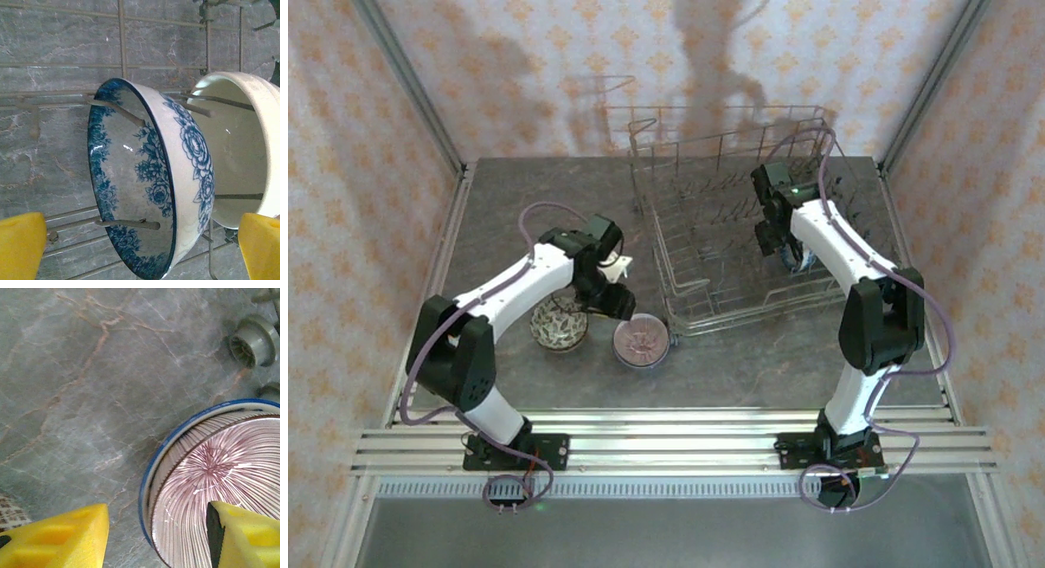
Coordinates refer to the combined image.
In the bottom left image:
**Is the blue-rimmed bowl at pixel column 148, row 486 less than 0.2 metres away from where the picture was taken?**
Yes

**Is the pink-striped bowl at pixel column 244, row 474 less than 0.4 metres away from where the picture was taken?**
Yes

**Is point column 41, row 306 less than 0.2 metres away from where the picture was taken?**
Yes

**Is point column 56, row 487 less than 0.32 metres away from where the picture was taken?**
Yes

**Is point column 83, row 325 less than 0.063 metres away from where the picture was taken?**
No

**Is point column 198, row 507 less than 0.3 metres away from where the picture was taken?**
Yes

